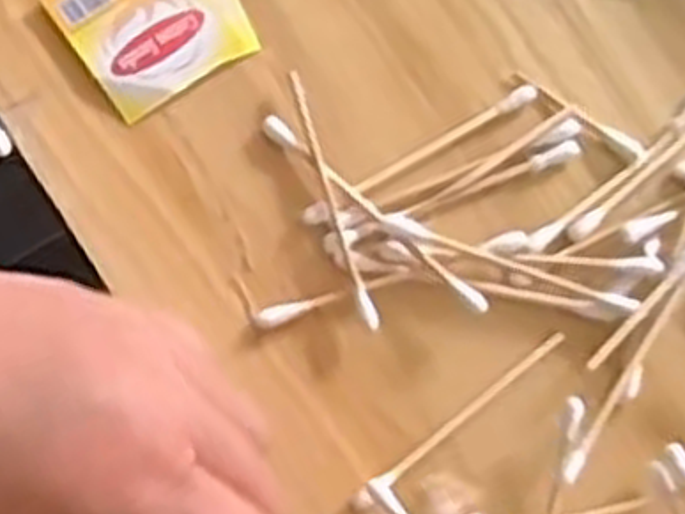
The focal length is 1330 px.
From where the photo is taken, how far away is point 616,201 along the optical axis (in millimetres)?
363

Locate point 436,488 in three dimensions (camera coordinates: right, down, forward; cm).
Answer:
(2.2, 5.6, 33.9)

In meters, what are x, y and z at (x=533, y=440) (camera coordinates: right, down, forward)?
(0.046, 0.045, 0.350)

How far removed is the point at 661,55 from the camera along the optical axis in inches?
14.75

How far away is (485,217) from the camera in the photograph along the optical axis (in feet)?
1.169

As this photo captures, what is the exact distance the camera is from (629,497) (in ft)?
1.132

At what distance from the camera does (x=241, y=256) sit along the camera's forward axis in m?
0.341

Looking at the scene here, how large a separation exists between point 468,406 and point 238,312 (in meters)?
0.062

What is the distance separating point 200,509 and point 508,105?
15.2cm

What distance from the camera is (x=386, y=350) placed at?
0.344 metres

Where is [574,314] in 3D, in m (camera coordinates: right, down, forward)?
(0.057, 0.014, 0.354)

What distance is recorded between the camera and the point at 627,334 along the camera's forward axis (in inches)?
13.76

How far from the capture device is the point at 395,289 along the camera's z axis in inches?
13.58

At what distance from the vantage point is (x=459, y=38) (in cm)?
36.6
